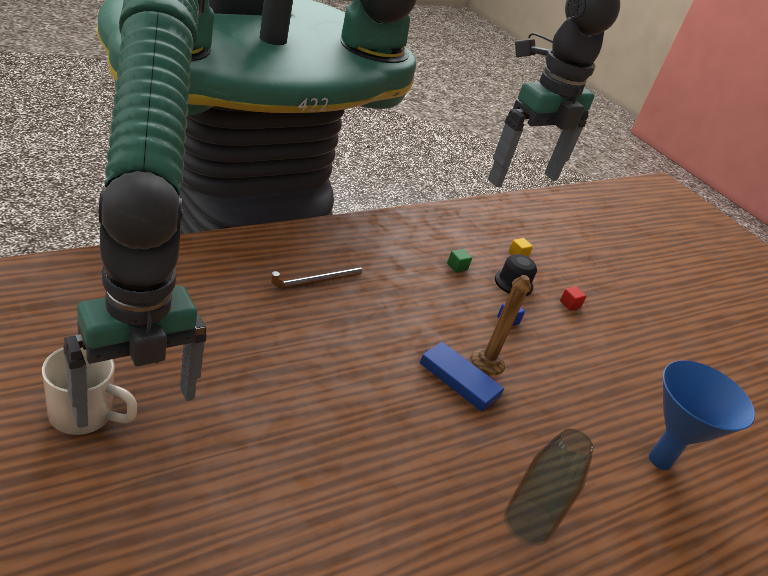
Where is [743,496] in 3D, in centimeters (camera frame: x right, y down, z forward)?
(50.6, 29.4, 101.0)

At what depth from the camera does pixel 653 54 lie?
4.353 metres

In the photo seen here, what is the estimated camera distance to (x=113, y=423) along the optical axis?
863mm

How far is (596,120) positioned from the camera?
432.8cm

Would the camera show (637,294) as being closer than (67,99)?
Yes

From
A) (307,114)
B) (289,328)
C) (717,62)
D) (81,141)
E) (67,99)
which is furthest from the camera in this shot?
(717,62)

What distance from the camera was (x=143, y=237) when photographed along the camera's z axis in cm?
64.6

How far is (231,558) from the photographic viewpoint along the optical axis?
764mm

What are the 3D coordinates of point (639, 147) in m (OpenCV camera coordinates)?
(1.476, -0.812, 4.145)

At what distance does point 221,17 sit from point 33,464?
0.860 m

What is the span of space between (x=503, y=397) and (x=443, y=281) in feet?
0.887

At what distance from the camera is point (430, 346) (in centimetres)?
110.8

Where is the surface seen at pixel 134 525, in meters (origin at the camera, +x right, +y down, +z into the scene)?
(-0.267, 0.254, 0.768)

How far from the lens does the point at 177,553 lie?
754mm

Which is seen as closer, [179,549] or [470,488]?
[179,549]

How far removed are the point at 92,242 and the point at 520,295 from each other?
1.785m

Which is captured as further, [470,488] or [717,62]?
[717,62]

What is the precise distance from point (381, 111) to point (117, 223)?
10.493ft

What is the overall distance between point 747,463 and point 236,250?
0.855 m

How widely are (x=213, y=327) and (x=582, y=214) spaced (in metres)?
0.893

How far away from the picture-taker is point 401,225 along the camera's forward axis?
136.3cm

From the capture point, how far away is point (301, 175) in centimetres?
141.4

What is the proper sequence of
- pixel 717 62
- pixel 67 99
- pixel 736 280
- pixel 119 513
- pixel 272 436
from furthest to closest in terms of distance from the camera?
1. pixel 717 62
2. pixel 67 99
3. pixel 736 280
4. pixel 272 436
5. pixel 119 513
